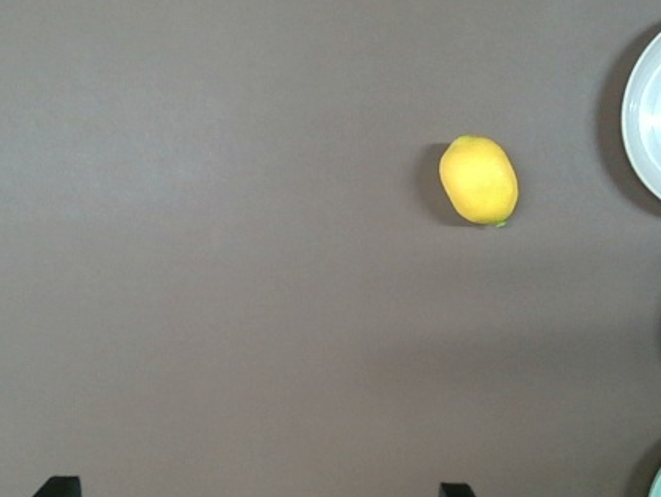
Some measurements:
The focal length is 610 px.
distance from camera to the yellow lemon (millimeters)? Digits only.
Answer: 550
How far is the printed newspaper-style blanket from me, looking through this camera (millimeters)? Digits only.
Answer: printed newspaper-style blanket not found
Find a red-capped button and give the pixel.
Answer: not in view
